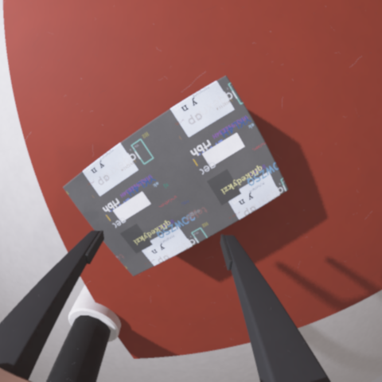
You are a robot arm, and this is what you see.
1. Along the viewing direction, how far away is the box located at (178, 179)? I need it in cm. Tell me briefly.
Approximately 17.9cm.
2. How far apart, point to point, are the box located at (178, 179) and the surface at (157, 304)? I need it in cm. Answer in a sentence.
It's about 23.3cm.
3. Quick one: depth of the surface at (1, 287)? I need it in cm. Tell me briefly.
127.8cm.
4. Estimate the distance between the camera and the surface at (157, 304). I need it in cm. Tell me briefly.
32.0cm from the camera.
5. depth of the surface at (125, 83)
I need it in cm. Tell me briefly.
Maybe 23.0cm.
